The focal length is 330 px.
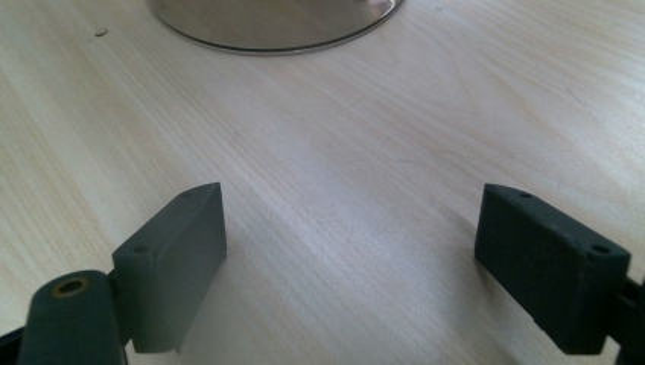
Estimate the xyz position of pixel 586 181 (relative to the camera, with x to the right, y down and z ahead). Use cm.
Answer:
(9.2, 0.0, 11.5)

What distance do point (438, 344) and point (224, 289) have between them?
0.062 meters

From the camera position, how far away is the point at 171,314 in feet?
0.207

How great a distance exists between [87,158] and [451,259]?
0.131 meters

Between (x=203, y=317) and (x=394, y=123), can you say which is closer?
(x=203, y=317)

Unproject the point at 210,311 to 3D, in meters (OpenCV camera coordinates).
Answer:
(-0.032, 0.037, 0.094)

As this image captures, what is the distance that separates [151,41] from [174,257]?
0.128 metres

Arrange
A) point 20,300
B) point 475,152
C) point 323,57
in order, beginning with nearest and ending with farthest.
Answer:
point 20,300 < point 475,152 < point 323,57

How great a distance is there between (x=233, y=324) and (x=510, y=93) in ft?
0.441

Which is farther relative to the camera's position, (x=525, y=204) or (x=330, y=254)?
(x=330, y=254)

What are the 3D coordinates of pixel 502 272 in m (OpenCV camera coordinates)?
(0.043, 0.022, 0.079)

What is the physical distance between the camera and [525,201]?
75mm

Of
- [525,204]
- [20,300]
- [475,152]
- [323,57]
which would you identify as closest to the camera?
[525,204]

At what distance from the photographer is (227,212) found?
10.9cm

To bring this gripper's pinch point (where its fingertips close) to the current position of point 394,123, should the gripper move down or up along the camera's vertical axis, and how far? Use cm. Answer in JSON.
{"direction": "up", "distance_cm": 2.9}

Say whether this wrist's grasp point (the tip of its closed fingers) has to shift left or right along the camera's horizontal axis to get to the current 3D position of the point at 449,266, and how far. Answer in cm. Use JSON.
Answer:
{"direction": "right", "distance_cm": 3.0}

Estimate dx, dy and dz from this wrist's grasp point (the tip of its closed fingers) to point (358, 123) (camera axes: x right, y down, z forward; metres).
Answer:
(0.005, -0.029, 0.015)

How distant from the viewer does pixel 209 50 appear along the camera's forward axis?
0.148m

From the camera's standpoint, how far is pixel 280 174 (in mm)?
116

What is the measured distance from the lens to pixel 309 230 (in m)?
0.106

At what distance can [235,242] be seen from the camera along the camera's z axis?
0.104 metres

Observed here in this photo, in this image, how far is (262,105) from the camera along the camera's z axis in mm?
132

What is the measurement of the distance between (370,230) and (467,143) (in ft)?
0.169

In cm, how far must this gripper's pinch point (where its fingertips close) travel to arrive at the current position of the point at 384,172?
1.7

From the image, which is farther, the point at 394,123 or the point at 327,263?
the point at 394,123

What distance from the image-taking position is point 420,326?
3.62 inches

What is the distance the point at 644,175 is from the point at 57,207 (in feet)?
0.665
